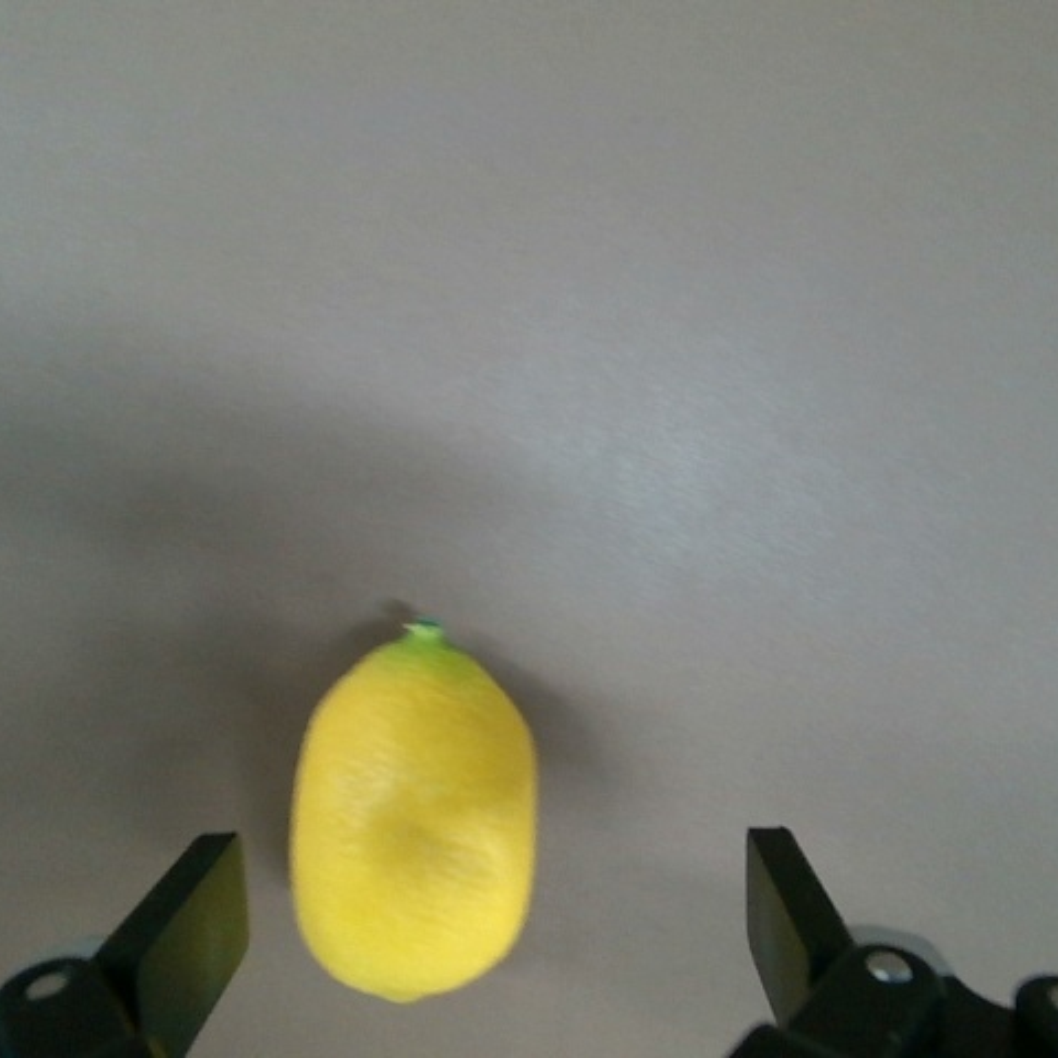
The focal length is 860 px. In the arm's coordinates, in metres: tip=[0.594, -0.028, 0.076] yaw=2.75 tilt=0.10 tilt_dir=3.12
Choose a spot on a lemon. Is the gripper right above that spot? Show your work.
Lemon: pixel (413, 783)
Where the gripper would land: (494, 797)
Offset right in the picture ≈ -0.017 m
Offset up in the picture ≈ 0.005 m
Picture right, in the arm's axes = (cos(yaw), sin(yaw)) = (cos(2.75), sin(2.75)) = (-0.924, 0.382)
Picture up, in the arm's axes = (-sin(yaw), cos(yaw)) = (-0.382, -0.924)
Move = offset right × picture right + offset up × picture up = -0.017 × (-0.924, 0.382) + 0.005 × (-0.382, -0.924) = (0.014, -0.011) m
Goal = tip + move = (0.594, -0.028) + (0.014, -0.011) = (0.608, -0.039) m
Length of the move = √(0.014² + (-0.011)²) = 0.018 m
Lined up (within 0.02 m)? 0.018 < 0.02, so yes
